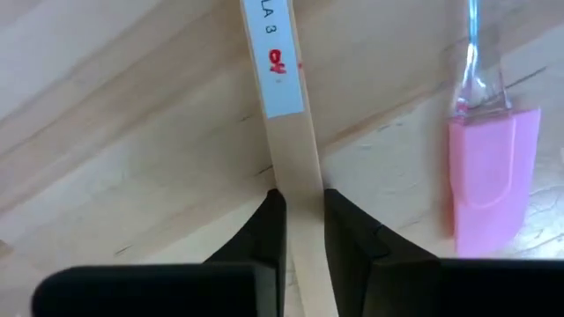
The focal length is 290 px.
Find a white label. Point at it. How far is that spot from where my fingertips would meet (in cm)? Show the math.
Where the fingertips would meet: pixel (308, 206), depth ≈ 10.9 cm
White label: pixel (269, 25), depth ≈ 8.1 cm
Ahead = object depth − fingertip depth = 8.1 − 10.9 = -2.8 cm
Right of the fingertips ≈ -1.4 cm
Down from the fingertips ≈ -5.6 cm
Distance = √(ahead² + right² + down²) = √((-2.8)² + (-1.4)² + (-5.6)²) = 6.4 cm
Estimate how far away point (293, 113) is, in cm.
9.0
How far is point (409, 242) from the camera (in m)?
0.07
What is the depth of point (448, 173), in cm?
10.4
